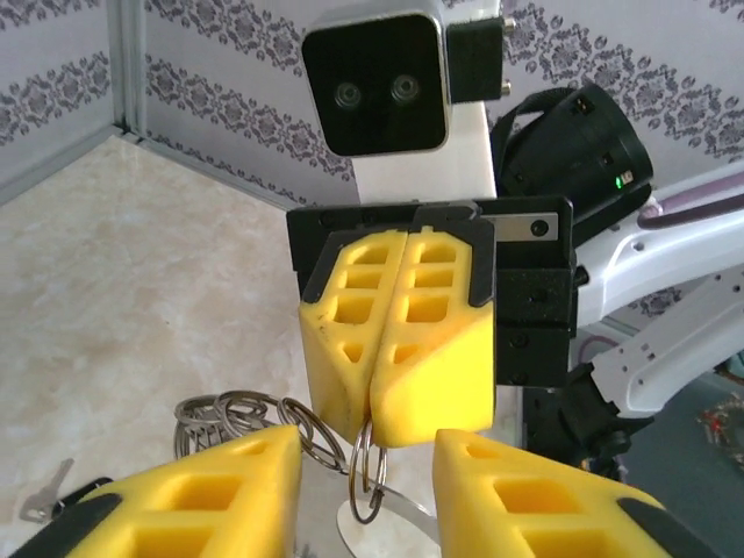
Is the keys located at (42, 495) still farther away than 8 cm along the line the tool tip is pointing? Answer in JSON.
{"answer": true}
Camera view: the keys located at (42, 495) left or right of the gripper? Answer in JSON.
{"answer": "left"}
In its own camera frame, must the tool tip rise or drop to point straight at the keys located at (42, 495)? Answer in JSON.
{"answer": "down"}
